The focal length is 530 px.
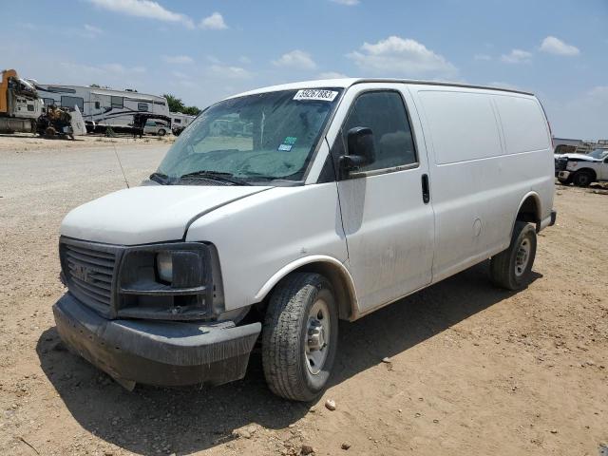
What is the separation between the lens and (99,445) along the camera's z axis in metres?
3.03

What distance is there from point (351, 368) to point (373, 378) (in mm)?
222

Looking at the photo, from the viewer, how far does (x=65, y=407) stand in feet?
11.1

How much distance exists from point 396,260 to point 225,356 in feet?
5.52

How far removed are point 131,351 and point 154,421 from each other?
66 cm

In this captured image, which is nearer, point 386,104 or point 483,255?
point 386,104

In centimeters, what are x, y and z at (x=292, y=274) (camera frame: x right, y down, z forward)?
(-8, 30, 342)

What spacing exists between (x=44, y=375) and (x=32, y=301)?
1.50 m

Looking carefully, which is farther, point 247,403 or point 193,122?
point 193,122

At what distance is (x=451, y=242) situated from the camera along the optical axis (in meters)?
4.71

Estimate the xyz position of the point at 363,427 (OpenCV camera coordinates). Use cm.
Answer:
(38, 127, 337)

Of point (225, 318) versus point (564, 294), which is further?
point (564, 294)

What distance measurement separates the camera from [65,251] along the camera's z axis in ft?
11.9

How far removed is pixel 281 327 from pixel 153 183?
1649 millimetres

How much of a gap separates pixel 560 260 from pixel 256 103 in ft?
19.0

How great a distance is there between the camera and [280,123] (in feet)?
12.7

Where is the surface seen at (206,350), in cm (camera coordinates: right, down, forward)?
(-54, 67, 290)

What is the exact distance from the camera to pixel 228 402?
11.6ft

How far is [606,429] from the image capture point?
349 cm

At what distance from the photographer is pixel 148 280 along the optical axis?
9.99 ft

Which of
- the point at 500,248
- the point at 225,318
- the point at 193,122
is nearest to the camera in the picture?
the point at 225,318

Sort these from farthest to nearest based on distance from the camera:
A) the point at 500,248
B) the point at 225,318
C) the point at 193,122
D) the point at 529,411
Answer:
1. the point at 500,248
2. the point at 193,122
3. the point at 529,411
4. the point at 225,318

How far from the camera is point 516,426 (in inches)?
137
